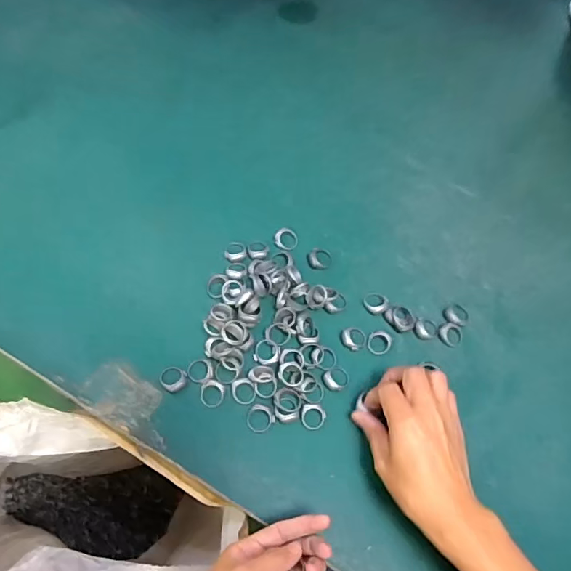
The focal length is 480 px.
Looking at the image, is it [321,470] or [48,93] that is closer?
[321,470]

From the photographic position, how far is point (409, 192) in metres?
0.56

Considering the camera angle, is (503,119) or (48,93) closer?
(48,93)

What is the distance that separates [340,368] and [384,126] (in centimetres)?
31.2

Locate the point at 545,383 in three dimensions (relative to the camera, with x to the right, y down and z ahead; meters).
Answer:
(0.234, 0.095, 0.461)

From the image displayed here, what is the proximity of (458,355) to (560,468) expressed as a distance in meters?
0.12

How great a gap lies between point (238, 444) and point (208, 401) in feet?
0.15

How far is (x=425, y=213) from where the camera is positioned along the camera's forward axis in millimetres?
551

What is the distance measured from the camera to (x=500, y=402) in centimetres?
44.2

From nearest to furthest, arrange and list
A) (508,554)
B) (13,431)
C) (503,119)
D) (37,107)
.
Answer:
(508,554) < (13,431) < (37,107) < (503,119)

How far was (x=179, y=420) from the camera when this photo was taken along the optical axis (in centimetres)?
40.1

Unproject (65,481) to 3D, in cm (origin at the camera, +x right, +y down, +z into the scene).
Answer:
(-47.1, 42.0, 91.5)

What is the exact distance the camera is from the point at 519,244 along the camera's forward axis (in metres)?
0.54

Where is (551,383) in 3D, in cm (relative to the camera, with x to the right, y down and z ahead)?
(23.9, 9.5, 46.2)

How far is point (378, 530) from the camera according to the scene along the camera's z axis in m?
0.38

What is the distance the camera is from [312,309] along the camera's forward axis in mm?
468

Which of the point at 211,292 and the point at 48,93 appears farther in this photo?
the point at 48,93

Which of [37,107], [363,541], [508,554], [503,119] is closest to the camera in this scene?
[508,554]

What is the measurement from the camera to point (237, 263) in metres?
0.48

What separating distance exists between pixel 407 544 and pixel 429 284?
0.25 meters

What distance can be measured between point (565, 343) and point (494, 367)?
0.08 metres

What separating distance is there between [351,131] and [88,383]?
1.343 ft

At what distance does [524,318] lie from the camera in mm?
495
